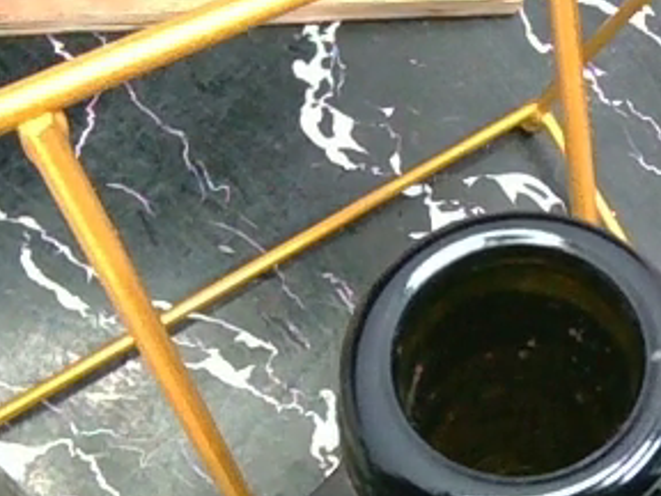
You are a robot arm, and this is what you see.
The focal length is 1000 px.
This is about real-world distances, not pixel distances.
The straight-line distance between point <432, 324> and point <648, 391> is 2 centimetres.
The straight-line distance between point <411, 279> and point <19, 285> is 27 centimetres.
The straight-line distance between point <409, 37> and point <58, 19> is 12 centimetres.
